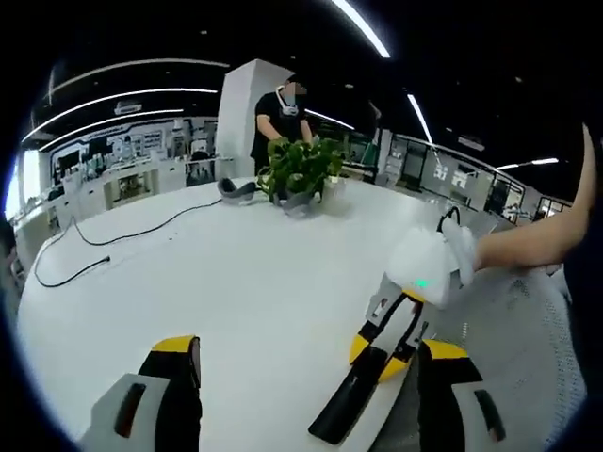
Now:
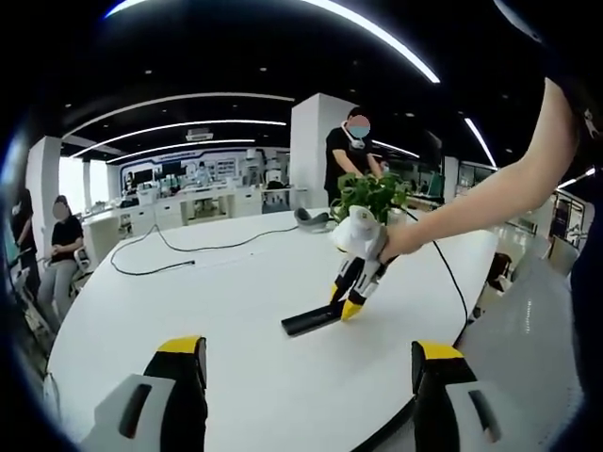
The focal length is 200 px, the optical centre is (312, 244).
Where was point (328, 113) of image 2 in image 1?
[262, 80]
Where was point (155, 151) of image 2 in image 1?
[84, 130]
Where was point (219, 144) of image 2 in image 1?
[146, 116]
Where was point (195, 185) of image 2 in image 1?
[120, 163]
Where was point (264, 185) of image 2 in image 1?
[188, 157]
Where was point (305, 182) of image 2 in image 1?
[232, 151]
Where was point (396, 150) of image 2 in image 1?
[328, 120]
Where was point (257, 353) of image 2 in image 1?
hidden
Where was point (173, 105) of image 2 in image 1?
[105, 76]
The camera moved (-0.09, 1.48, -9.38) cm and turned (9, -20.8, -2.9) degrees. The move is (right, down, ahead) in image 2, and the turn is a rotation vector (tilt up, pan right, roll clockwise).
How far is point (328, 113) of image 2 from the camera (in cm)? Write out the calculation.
In image 1: (262, 80)
Lens distortion: too large to triangulate
Depth: about 276.6 cm
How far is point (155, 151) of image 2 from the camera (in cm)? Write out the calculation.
In image 1: (84, 130)
Lens distortion: too large to triangulate
Depth: about 413.5 cm
